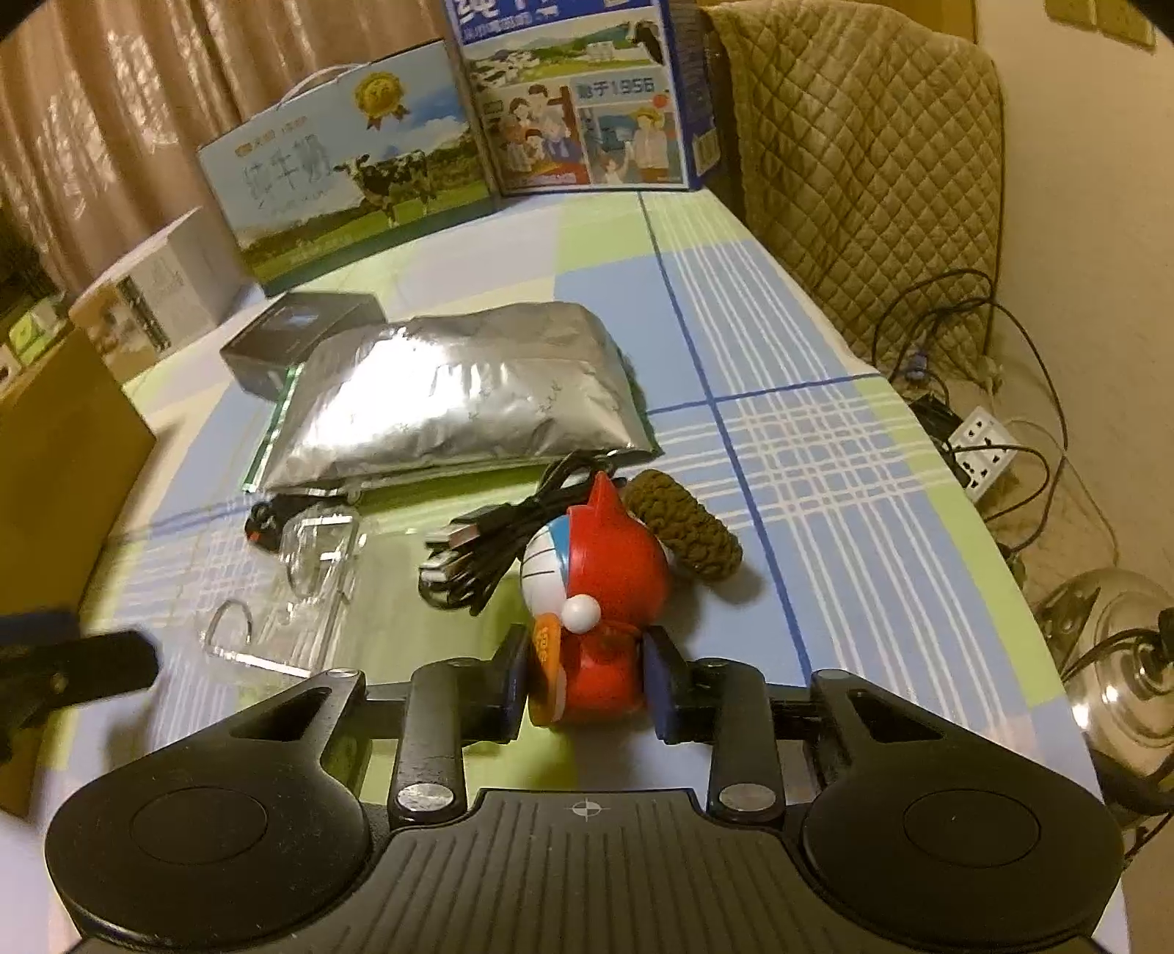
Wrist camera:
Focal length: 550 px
<question>Camera-to-box at (588, 94) range?
a. 32.5 inches b. 15.9 inches</question>
<answer>b.</answer>
<question>Length of the toy at (593, 568) (longest side)?
a. 3.4 inches b. 5.2 inches c. 7.8 inches d. 2.3 inches</question>
<answer>d.</answer>
<question>the toy at (593, 568), width
a. 2.3 inches b. 0.9 inches c. 3.7 inches d. 1.5 inches</question>
<answer>d.</answer>
<question>What distance separates the silver foil pouch at (511, 385) from the camera?
a. 17.4 inches b. 33.2 inches c. 9.2 inches</question>
<answer>c.</answer>
